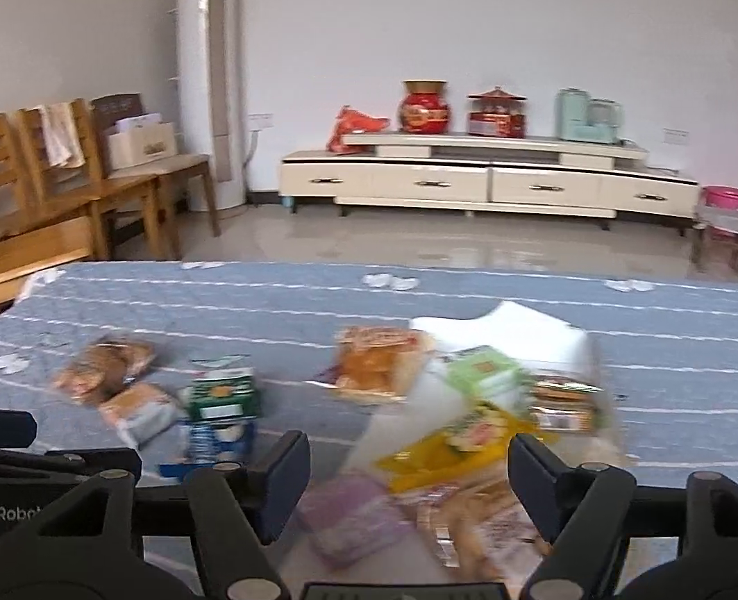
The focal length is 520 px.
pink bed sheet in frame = N
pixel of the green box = <483, 371>
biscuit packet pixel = <473, 523>
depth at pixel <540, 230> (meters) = 2.40
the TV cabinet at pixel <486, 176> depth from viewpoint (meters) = 2.39
